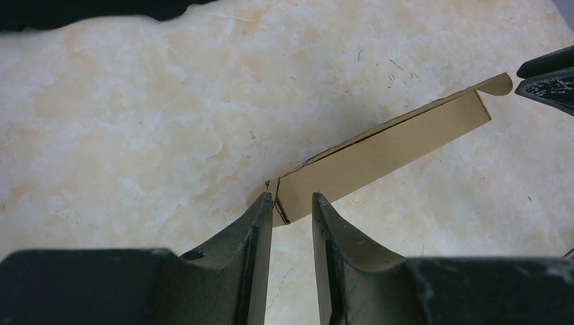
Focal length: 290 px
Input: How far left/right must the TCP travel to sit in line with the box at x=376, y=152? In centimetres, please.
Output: right 6.0 centimetres
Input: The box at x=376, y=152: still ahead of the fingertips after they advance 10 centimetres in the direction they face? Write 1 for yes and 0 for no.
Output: 0
